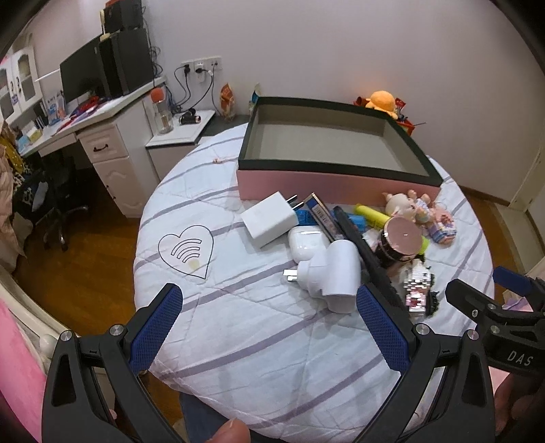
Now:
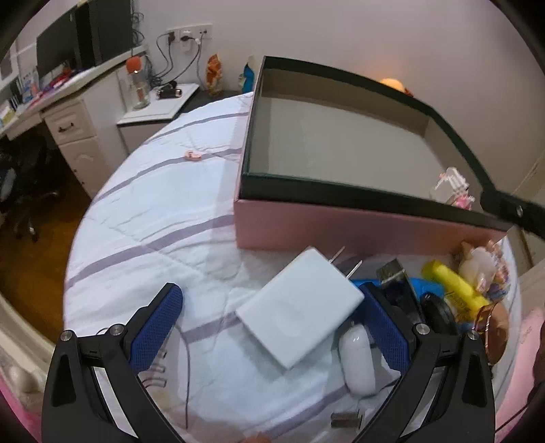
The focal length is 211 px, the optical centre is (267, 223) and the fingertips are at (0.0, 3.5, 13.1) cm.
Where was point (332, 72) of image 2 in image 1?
[310, 102]
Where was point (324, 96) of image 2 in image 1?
[303, 119]
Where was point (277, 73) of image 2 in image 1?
[268, 107]
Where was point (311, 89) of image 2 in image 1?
[293, 115]
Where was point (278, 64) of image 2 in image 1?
[268, 102]
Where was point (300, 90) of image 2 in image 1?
[285, 116]
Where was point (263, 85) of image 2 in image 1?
[258, 117]
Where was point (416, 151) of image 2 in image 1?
[369, 148]
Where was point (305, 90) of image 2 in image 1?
[288, 116]
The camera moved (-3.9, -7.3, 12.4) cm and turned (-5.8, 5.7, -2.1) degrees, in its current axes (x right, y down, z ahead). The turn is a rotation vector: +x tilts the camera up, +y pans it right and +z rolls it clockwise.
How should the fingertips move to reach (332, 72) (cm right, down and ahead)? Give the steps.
In image 1: (310, 102)
Lens distortion: too large to triangulate
Depth by eye ≈ 21.6 cm
Right of the camera ≈ 8.7 cm
Down from the camera ≈ -20.2 cm
Offset = (right, down, depth) − fingertips = (8.7, -20.2, 21.6) − (0.0, 3.5, 13.1) = (8.7, -23.7, 8.5) cm
Between the fingers? no
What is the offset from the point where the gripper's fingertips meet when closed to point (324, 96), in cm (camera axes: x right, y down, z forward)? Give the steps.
In image 1: (303, 119)
Lens distortion: too large to triangulate
Depth by eye ≈ 24.4 cm
Right of the camera ≈ 7.9 cm
Down from the camera ≈ -17.5 cm
Offset = (right, down, depth) − fingertips = (7.9, -17.5, 24.4) − (0.0, 3.5, 13.1) = (7.9, -21.0, 11.3) cm
Between the fingers? no
